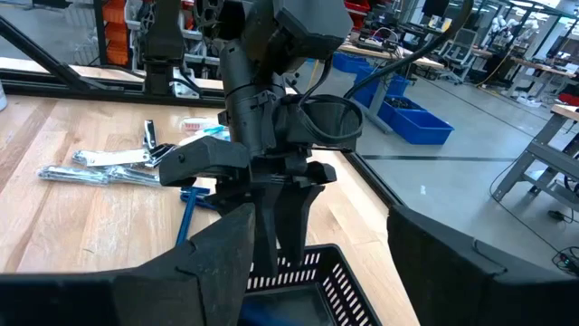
Measure the straight-line distance from the spot at pixel (533,46) to the spot at pixel (385,162). Answer in meters.
Answer:
4.36 meters
What distance is the spot at pixel (546,178) from the camera at, in meters?
Answer:
2.31 meters
If you measured straight from the spot at pixel (206,173) to the spot at pixel (546,178) with a ruler, what would you get, in meters?
Answer:
3.00 meters
